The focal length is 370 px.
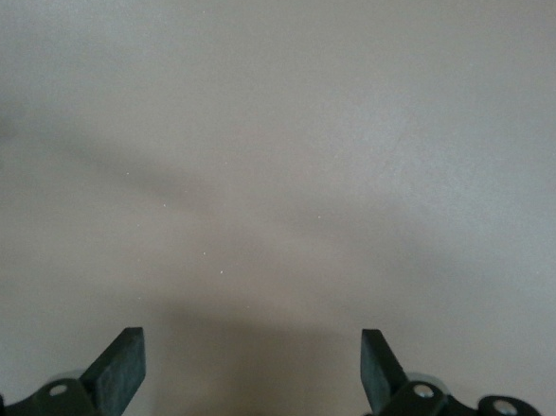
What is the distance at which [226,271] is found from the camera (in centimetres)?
36.1

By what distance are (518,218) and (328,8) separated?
0.284 m

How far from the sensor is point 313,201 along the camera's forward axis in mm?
351

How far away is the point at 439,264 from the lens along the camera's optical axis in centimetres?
38.5

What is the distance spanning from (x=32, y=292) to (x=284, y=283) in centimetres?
24.2

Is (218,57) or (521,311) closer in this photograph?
(218,57)

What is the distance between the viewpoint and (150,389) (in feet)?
1.273

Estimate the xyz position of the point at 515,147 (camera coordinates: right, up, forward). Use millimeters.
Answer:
(233, 60, 358)

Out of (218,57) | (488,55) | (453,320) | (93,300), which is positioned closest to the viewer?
(218,57)

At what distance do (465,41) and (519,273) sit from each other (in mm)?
252

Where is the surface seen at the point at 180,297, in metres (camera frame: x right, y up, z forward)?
(-0.097, -0.089, 0.363)

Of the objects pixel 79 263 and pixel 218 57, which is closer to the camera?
pixel 218 57

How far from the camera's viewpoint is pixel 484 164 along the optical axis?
1.180 feet

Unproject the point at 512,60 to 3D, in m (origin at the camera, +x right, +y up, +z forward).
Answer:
(0.215, 0.136, 0.335)

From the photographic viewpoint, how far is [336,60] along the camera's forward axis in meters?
0.319

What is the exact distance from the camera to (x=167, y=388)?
1.279 ft

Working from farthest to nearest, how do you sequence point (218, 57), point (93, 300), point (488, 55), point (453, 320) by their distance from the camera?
point (453, 320)
point (93, 300)
point (488, 55)
point (218, 57)

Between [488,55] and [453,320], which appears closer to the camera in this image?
[488,55]

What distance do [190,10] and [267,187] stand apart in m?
0.161

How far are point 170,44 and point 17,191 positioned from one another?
0.186 m

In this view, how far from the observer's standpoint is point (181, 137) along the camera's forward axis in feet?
1.059

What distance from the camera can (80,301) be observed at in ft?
1.158

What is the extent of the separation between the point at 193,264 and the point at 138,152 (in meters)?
0.116
